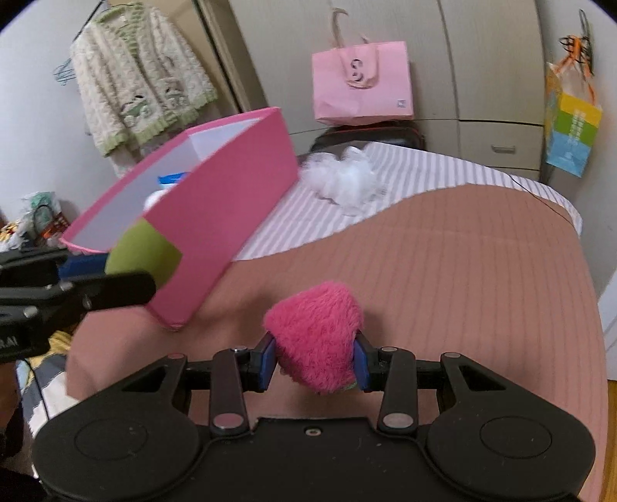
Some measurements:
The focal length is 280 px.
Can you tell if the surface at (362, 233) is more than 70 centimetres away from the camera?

no

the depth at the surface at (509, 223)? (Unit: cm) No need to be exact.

24

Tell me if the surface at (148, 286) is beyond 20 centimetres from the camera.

no

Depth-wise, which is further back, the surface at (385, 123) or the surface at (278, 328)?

surface at (385, 123)

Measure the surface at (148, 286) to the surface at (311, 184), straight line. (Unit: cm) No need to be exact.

24

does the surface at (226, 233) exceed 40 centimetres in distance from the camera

no

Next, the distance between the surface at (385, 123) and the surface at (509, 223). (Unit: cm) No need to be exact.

71

